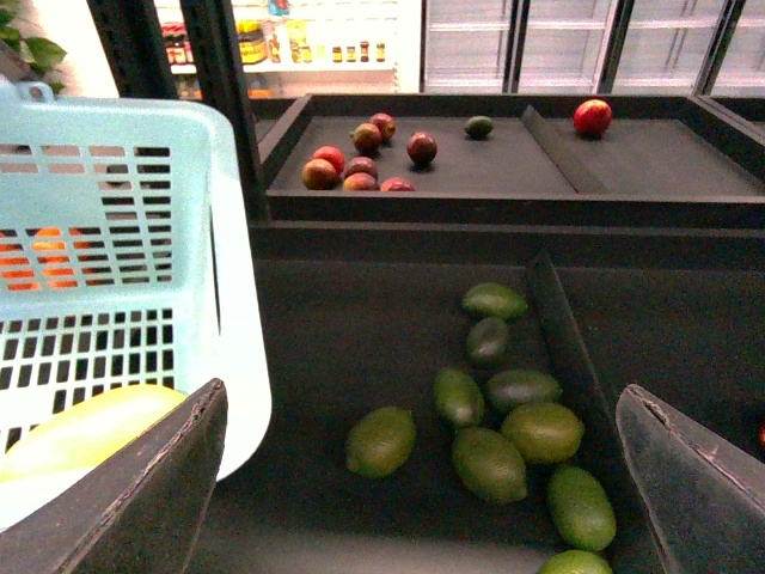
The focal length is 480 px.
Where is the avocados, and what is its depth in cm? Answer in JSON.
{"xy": [489, 464], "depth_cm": 47.5}
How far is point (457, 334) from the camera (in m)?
0.697
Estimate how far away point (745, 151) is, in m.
1.131
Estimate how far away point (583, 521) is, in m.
0.439
